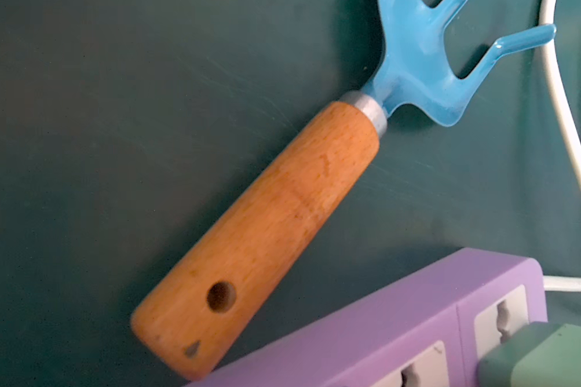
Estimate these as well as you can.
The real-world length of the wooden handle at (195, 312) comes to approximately eight centimetres.
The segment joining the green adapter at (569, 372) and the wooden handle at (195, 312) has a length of eleven centimetres.
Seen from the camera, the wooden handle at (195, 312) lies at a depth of nine centimetres.
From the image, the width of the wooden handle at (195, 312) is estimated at two centimetres.
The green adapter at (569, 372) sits eleven centimetres from the camera.
